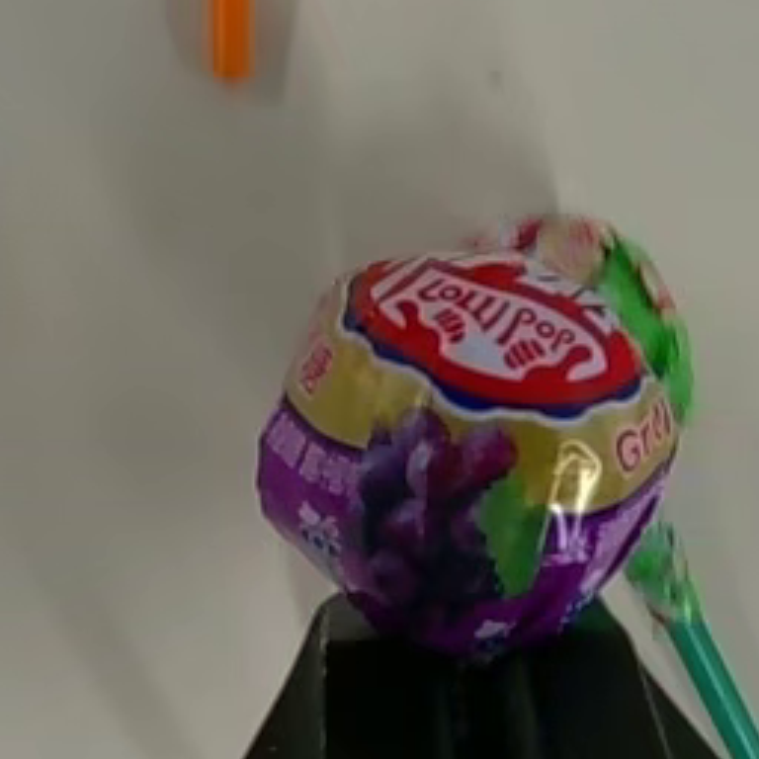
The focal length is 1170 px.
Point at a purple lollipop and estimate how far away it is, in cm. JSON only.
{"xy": [475, 455], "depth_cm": 7.5}
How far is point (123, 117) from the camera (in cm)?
11.3
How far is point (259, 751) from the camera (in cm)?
7.4
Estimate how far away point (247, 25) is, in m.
0.114
